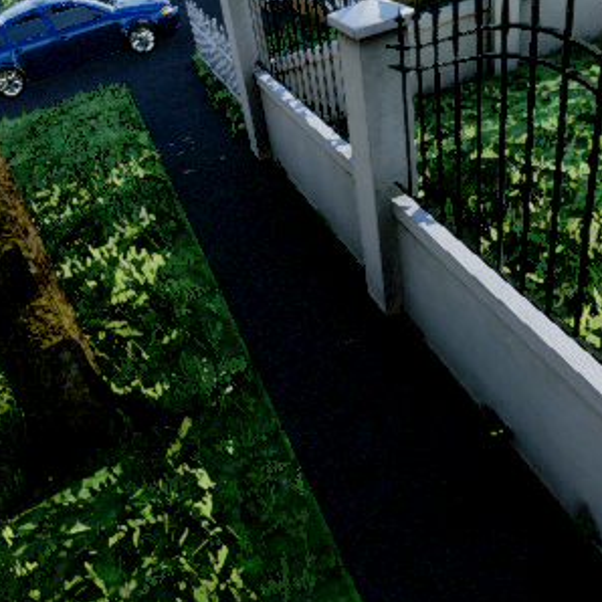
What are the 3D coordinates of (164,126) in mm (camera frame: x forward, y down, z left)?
(9302, -2651, 2073)

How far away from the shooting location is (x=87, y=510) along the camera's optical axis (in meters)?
4.55

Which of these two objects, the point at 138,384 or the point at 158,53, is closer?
the point at 138,384

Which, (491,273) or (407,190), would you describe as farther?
(407,190)

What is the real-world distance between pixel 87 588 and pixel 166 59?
33.0 ft

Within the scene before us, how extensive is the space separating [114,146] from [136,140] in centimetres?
35

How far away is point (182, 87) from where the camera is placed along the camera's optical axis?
10.4 metres

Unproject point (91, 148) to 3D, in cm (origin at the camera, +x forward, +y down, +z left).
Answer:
(911, -229, 313)

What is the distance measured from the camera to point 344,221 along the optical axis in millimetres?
6128

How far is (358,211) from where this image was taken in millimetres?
5247

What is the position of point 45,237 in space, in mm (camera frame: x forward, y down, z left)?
(7139, -749, 2976)

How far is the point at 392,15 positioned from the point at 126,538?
3.79 m

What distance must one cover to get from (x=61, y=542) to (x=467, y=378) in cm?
298

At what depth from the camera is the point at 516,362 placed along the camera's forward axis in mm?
4012

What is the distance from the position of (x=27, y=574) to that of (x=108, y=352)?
197 centimetres

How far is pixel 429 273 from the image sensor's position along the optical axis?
4712 mm

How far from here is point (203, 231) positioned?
22.8 feet

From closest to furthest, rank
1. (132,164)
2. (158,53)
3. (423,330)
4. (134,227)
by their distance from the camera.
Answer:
(423,330) → (134,227) → (132,164) → (158,53)

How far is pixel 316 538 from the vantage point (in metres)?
4.18

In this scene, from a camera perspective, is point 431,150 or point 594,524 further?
point 431,150

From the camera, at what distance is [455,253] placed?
422cm

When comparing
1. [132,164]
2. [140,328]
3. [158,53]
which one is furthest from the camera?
[158,53]

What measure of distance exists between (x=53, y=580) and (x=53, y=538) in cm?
30
